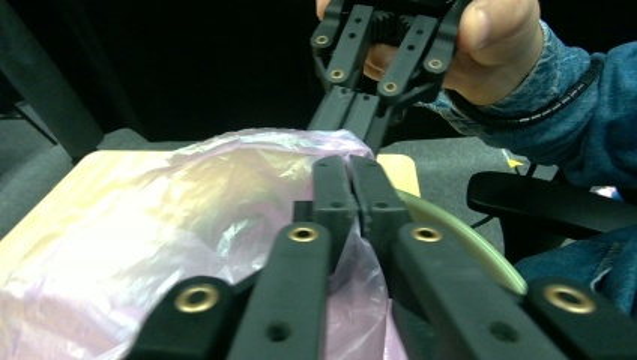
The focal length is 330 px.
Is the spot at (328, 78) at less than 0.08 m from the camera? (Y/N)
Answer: N.
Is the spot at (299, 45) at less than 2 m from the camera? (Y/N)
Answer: Y.
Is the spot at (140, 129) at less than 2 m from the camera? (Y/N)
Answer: Y.
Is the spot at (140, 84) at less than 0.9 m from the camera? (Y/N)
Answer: N.
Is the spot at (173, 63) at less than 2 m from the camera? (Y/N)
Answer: Y.
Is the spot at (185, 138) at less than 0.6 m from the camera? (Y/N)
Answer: N.
